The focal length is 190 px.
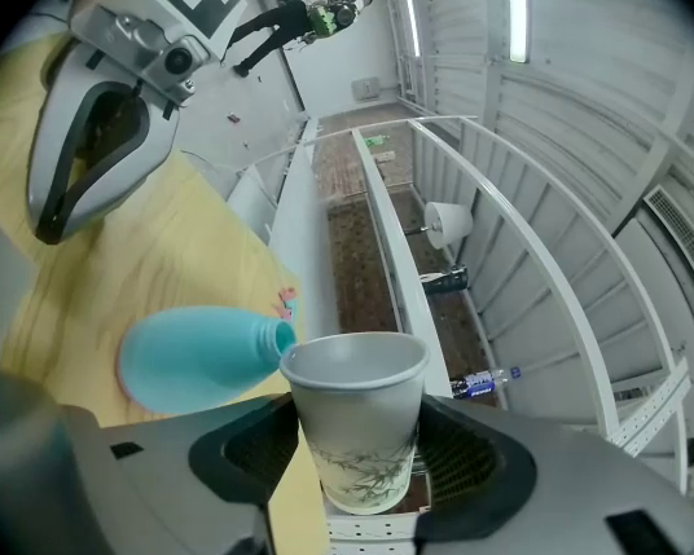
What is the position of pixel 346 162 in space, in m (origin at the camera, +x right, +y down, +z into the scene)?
(-0.021, -1.517, 2.422)

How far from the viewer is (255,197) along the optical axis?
138.2 centimetres

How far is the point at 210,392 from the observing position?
0.09 metres

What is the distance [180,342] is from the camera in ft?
0.28

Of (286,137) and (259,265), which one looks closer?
(259,265)

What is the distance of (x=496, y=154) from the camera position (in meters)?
0.94

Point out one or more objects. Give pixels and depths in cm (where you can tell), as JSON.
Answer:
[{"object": "cup", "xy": [355, 414]}, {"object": "container", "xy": [202, 355], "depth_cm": 8.5}]

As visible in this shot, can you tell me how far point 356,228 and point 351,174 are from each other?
980 millimetres

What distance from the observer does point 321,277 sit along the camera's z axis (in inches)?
42.57

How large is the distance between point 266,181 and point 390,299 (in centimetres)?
180.6

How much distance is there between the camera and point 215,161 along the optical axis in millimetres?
1224

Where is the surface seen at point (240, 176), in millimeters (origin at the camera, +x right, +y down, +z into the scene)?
(-889, -853, 1468)

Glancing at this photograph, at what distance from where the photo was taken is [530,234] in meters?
0.46

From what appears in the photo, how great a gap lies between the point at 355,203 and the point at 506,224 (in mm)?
1438

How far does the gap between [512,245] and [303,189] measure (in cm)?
110.8

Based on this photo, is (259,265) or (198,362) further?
(259,265)

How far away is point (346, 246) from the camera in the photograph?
5.071 feet

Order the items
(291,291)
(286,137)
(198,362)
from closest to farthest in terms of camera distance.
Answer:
(198,362) → (291,291) → (286,137)
